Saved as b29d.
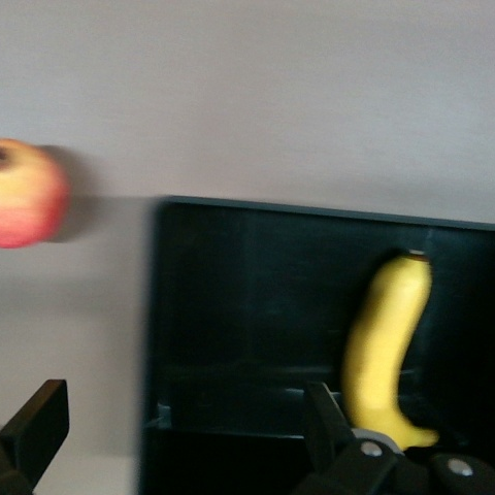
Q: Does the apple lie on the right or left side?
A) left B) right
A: A
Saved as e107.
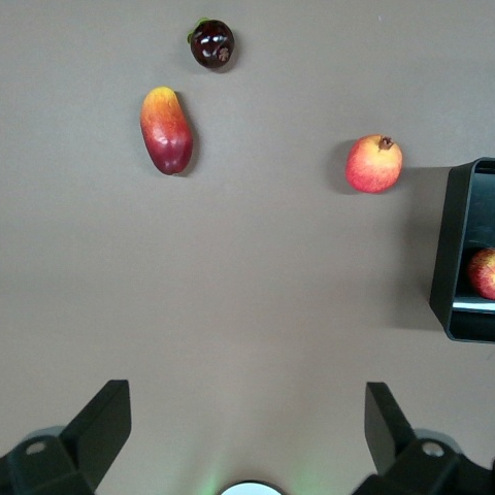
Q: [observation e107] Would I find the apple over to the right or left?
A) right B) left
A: A
